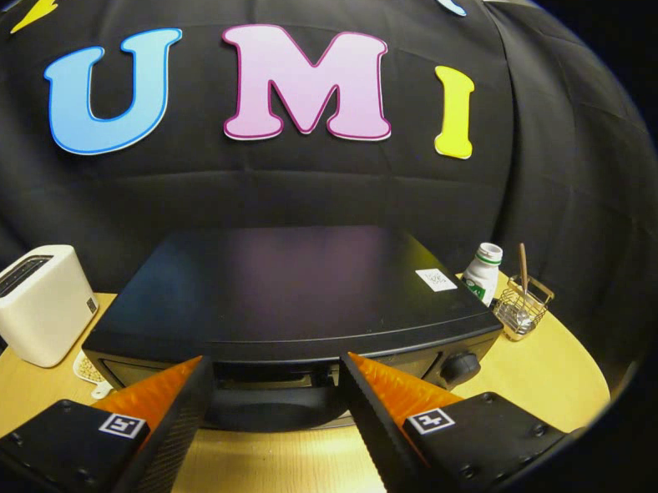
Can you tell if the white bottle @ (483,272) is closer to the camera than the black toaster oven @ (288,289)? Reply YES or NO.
NO
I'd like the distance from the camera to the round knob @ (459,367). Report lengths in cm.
18.2 centimeters
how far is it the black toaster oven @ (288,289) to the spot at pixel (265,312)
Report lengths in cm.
3.5 centimeters
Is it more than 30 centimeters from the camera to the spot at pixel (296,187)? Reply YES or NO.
YES
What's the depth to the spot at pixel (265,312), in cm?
18.4 centimeters
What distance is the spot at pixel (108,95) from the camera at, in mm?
327 millimeters
